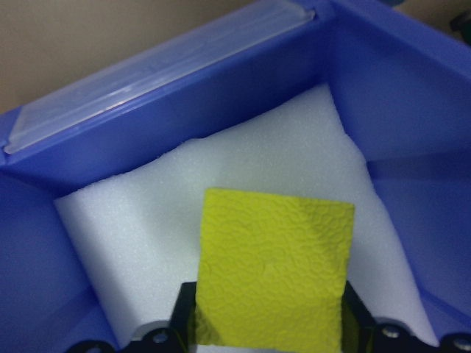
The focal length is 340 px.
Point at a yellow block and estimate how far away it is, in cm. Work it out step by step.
Location: (271, 276)
Edges: (199, 265), (346, 278)
Apparent span = sqrt((346 - 199)^2 + (278 - 265)^2) = 148 px
Real span ≈ 5.8 cm
Depth = focal length * real span / apparent span = 340 * 5.8 / 148 = 13.3 cm
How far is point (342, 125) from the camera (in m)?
0.21
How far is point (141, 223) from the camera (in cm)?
20.6
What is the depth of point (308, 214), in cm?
13.4
